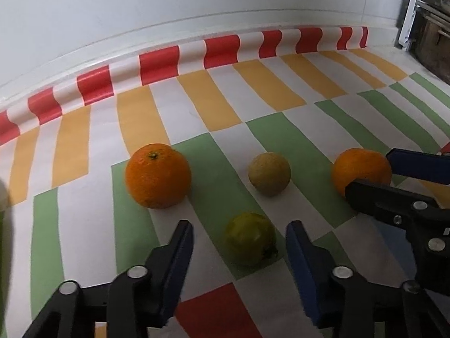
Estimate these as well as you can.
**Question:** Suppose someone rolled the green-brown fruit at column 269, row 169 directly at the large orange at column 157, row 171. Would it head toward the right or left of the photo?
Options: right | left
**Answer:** left

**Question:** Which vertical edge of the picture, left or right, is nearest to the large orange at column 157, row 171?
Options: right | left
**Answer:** left

